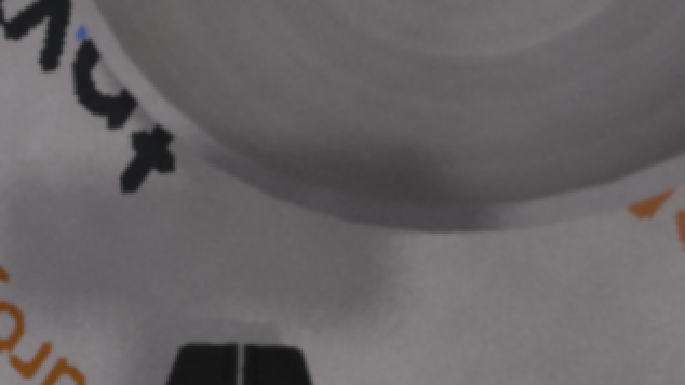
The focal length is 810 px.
**Depth of the spot at pixel (195, 325) from the viewer? Use centimetres. Just the number.**
14.9

**I'd like to know the distance between the spot at pixel (83, 308) and the spot at pixel (580, 260). Use centimetres. Just the number.**
9.2

**Kindly provide the distance between the spot at pixel (16, 44) and the spot at pixel (115, 226). Use centimetres. Just the number.**
4.4

**How much distance lies between the spot at pixel (195, 325) and the spot at pixel (595, 223), point to point? Use centimetres. Just the number.**
7.2

**Please tell me the depth of the spot at pixel (580, 260) as seen from the camera. Use centimetres. Just the number.**
13.3

**Find the distance between the spot at pixel (115, 226) and the camera. Use centimetres. Just the number.**
15.3

**Let me know the depth of the spot at pixel (16, 44). Use centimetres. Just the number.**
15.9

**Tell me the distance between the camera and the spot at pixel (83, 308). Use centimetres. Just the number.**
15.5

